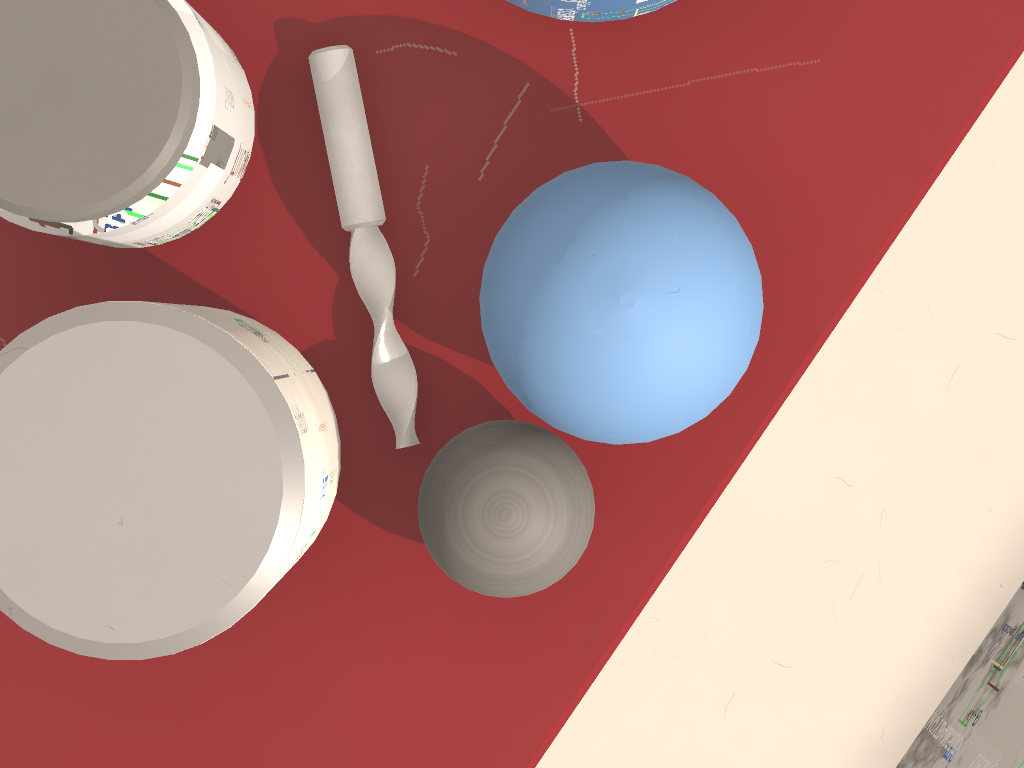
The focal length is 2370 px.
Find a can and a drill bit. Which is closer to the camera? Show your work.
Can: at (155, 474), depth ~ 48.2 cm
Drill bit: at (365, 230), depth ~ 58.2 cm
Depths: 48.2 < 58.2
Closer: can
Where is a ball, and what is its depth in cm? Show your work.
Pixel: (506, 508)
Edges: (444, 446), (568, 571)
Apparent size = sqrt((568 - 444)**2 + (571 - 446)**2) = 176 px
Physical size ~ 4.2 cm
Distance from the camera = focal length * physical size / apparent size = 2370 * 4.2 / 176 = 56.6 cm
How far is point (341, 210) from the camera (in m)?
0.583
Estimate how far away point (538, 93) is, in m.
0.590
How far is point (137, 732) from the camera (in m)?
0.594
